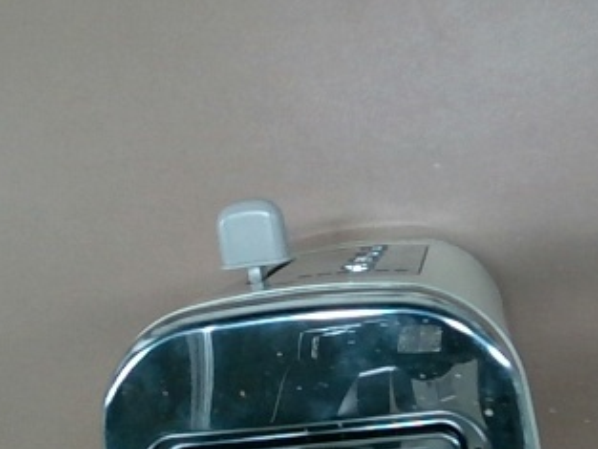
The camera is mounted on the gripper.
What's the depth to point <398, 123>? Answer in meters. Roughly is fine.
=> Roughly 0.41 m
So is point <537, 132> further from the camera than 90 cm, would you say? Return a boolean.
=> False
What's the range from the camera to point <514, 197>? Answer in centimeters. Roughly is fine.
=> Roughly 40 cm
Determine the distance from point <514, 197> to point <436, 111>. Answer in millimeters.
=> Roughly 65 mm
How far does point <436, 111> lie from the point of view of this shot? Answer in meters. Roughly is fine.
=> Roughly 0.41 m
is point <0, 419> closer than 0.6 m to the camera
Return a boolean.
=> True
